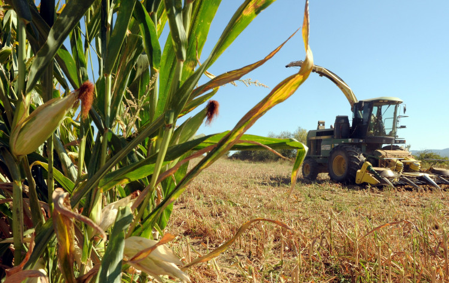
Prompt: Estimate the camera's range to the corn leaf at [234, 73].
Response: 105.0 cm

Prompt: What is the maximum extent of the pale corn husk at [40, 124]?
Response: 22.9 cm

Prompt: For the pale corn husk at [40, 124], is its width over 10 cm?
Response: nope

Prompt: camera to the pale corn husk at [40, 124] distance pls
Response: 88.1 cm

